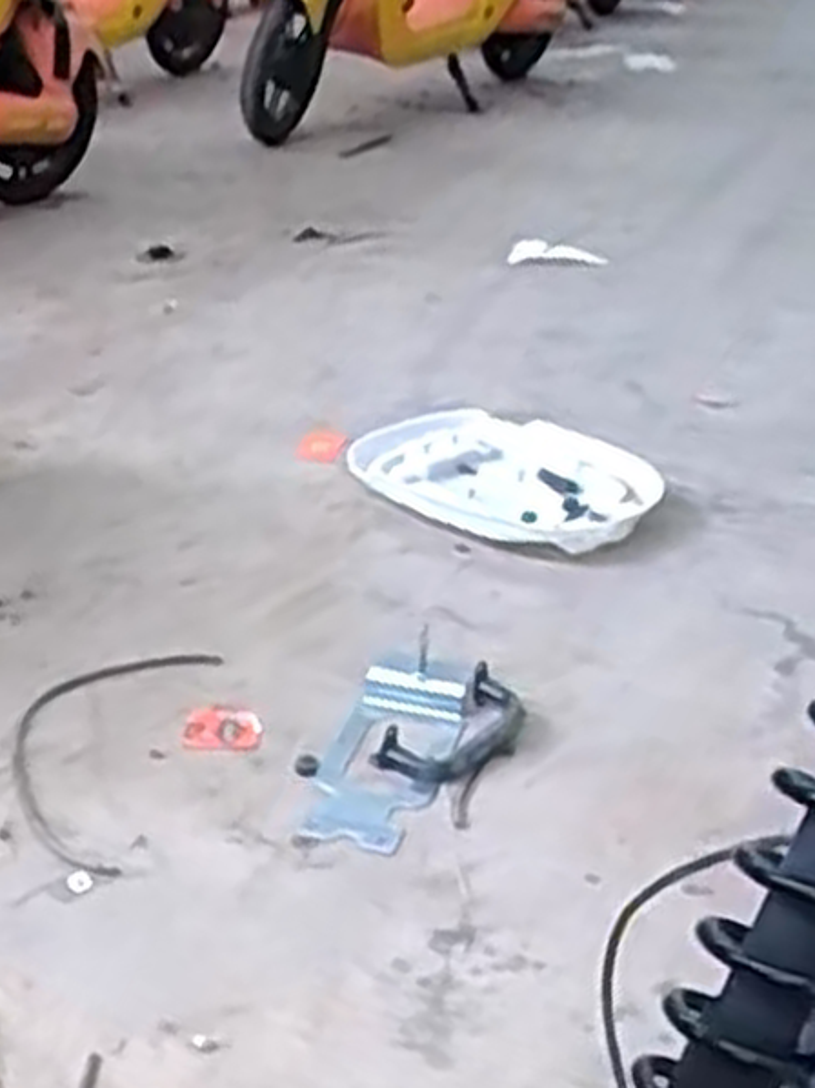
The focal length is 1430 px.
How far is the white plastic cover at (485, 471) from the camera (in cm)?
169.9
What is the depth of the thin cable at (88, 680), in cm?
125.9
